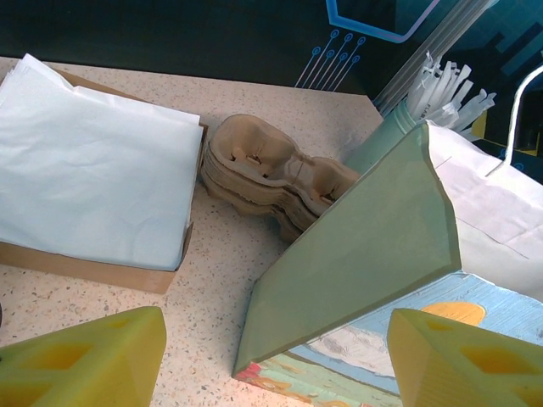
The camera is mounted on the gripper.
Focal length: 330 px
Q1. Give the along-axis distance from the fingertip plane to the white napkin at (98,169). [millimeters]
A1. 246 mm along the approach axis.

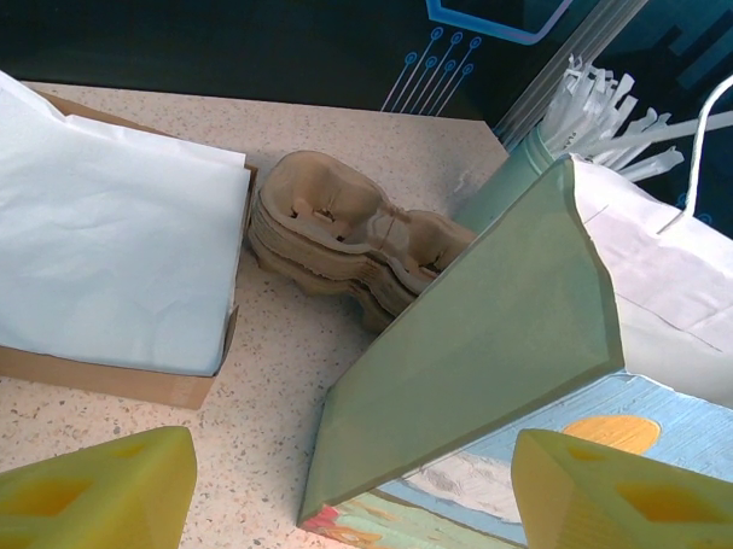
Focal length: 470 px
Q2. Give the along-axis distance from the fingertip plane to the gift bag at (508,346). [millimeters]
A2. 79 mm along the approach axis.

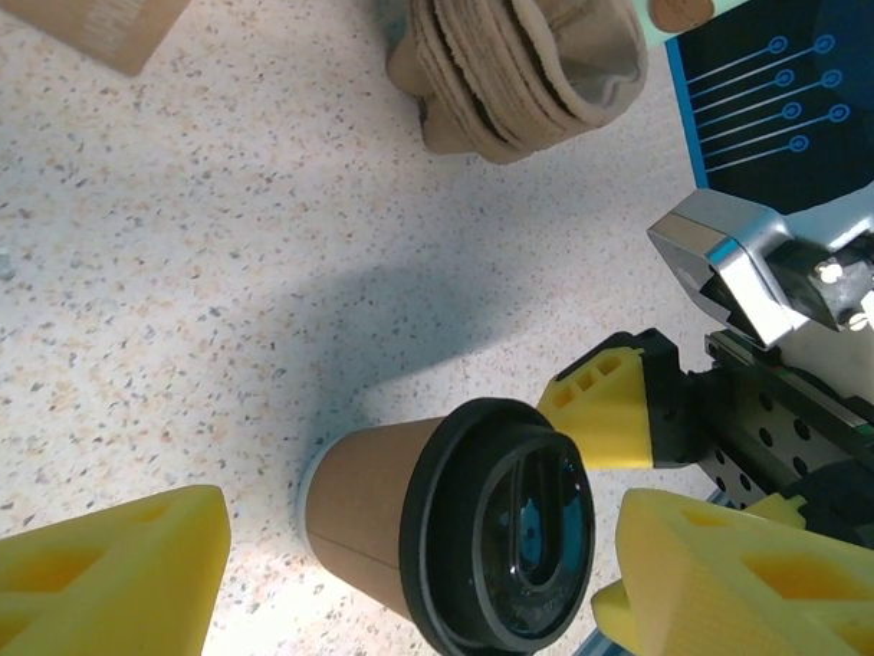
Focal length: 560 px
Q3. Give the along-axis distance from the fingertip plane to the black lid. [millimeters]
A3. 52 mm along the approach axis.

